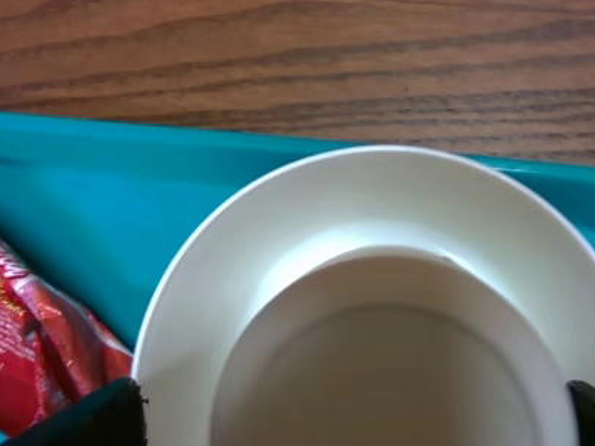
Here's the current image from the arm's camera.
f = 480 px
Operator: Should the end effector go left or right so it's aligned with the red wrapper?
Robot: left
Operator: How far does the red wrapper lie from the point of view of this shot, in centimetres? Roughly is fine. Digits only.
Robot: 14
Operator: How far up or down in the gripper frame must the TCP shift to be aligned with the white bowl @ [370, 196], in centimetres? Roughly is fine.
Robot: 3 up
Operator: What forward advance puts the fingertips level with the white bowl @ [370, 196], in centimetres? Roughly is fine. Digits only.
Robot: 4
